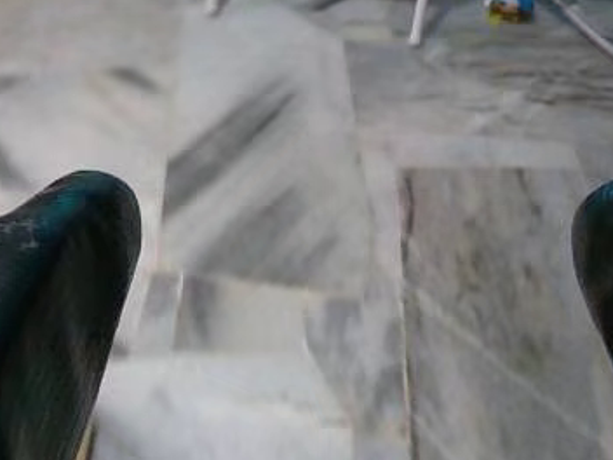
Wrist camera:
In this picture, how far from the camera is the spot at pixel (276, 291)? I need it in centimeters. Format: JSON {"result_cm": 99.1}
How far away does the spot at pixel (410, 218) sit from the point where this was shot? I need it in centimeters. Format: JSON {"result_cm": 107.8}
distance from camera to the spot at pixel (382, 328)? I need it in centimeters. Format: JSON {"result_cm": 96.5}
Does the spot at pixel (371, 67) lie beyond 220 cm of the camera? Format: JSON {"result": false}
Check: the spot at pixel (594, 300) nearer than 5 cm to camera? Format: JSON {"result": false}
